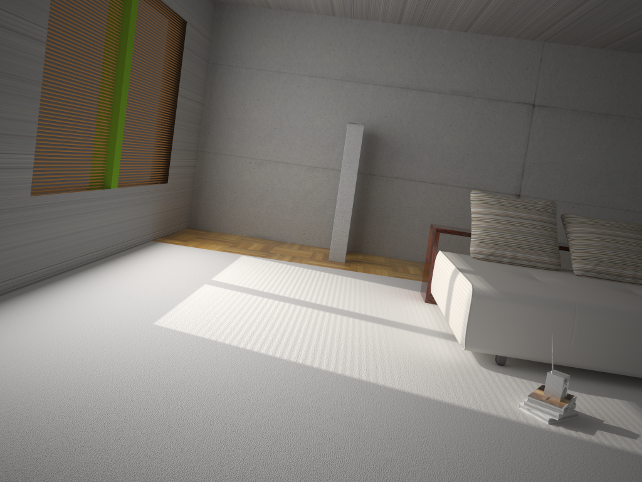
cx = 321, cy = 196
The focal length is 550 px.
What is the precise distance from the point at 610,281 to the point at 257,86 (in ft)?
16.3

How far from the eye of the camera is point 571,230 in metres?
5.01

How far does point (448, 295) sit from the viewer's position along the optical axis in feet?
14.0

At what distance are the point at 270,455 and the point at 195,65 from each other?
228 inches

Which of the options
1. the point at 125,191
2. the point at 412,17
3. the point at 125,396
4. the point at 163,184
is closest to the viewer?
the point at 125,396

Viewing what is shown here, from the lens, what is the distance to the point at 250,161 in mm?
7696

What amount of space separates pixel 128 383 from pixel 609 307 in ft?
9.71

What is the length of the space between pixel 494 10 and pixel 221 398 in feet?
17.6

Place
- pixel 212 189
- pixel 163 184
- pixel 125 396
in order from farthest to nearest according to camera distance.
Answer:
1. pixel 212 189
2. pixel 163 184
3. pixel 125 396

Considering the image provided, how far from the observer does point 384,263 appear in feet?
23.3

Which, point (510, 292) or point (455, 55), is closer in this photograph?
point (510, 292)

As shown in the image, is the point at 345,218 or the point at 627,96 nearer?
the point at 345,218

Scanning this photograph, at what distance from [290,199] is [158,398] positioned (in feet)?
17.0

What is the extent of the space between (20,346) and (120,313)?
802 millimetres

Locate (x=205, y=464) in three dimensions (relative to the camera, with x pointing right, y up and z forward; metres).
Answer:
(-0.44, -1.01, 2.10)

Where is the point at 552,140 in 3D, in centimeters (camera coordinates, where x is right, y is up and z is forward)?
(309, 74, 739)

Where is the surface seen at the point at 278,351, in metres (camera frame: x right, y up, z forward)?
(-0.26, -0.95, 3.41)

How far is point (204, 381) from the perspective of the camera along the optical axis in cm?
283

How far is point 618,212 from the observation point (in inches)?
291

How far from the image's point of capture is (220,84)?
767 cm

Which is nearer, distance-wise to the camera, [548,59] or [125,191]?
[125,191]

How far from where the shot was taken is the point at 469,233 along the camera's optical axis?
5170mm

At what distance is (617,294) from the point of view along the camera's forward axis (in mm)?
4097
